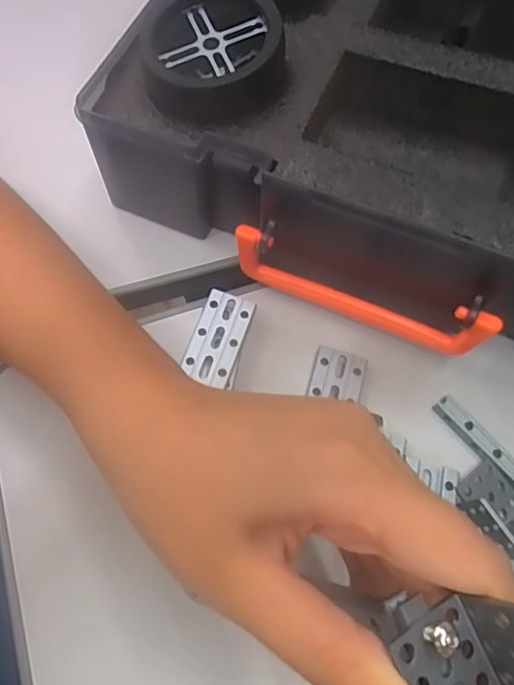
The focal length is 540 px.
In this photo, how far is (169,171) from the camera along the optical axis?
0.844ft

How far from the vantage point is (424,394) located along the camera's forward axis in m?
0.276

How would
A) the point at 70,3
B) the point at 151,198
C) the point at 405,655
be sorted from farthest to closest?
the point at 70,3, the point at 151,198, the point at 405,655

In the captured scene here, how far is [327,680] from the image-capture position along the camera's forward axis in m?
0.140

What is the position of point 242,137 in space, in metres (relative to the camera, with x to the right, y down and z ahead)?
(-0.007, -0.092, 0.239)

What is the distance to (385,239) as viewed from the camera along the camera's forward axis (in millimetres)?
252

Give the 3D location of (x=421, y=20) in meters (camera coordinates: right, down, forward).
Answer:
(0.091, -0.181, 0.306)

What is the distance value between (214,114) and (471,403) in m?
0.183

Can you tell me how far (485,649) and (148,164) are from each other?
225mm

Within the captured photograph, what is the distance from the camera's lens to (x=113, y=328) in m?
0.204

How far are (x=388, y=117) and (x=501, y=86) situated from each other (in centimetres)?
5.1

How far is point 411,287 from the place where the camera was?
269 millimetres

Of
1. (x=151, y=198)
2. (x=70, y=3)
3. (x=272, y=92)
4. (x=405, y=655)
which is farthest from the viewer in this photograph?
(x=70, y=3)

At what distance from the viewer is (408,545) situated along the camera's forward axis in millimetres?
143

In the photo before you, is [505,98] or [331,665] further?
[505,98]

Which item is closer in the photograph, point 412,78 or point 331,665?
point 331,665

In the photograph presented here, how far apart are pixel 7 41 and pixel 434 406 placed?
0.443 metres

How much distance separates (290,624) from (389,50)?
0.246m

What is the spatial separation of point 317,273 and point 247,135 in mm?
75

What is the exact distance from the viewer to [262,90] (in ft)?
0.784

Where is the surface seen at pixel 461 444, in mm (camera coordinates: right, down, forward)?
(92, 45, 266)

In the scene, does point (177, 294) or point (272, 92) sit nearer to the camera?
point (272, 92)

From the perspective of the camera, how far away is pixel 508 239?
0.732 feet
